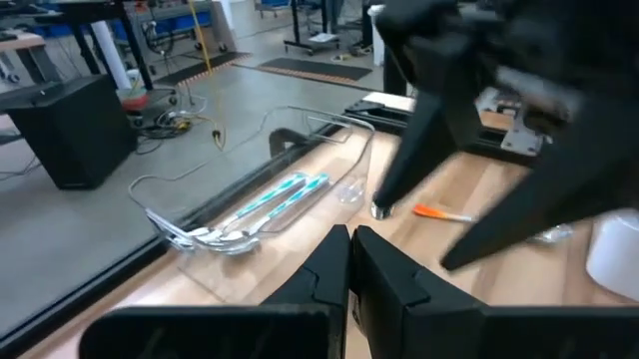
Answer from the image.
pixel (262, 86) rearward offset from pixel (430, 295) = 3508 mm.
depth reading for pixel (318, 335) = 35 mm.
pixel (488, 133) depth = 550 mm.
